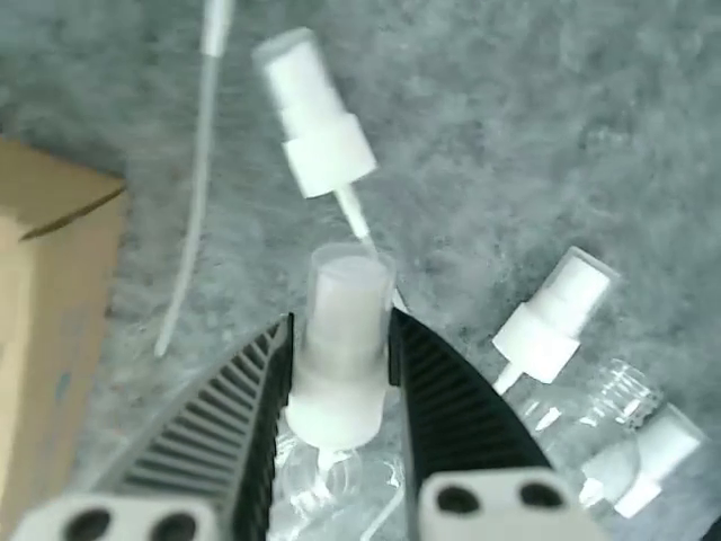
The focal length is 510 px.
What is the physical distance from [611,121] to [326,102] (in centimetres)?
8.0

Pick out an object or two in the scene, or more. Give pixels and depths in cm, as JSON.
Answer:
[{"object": "loose tops", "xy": [317, 125], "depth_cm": 12.8}]

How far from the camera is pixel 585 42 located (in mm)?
132

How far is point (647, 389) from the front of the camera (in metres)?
0.18

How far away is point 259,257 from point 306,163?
0.137 feet

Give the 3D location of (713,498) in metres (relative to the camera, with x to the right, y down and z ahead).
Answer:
(0.147, 0.093, 0.208)

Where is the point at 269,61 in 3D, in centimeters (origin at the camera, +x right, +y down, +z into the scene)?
(-2.4, -5.7, 13.6)

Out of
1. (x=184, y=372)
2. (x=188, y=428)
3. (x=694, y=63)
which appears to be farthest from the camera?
(x=184, y=372)

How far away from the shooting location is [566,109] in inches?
5.50

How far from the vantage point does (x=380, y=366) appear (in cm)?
12.9

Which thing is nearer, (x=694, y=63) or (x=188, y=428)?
(x=188, y=428)

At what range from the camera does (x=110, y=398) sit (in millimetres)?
190

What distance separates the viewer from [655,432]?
189 mm

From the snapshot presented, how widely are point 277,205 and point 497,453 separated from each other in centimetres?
9.8

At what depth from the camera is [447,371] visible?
110mm

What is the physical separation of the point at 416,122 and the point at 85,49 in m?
0.09

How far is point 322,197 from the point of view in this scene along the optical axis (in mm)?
153
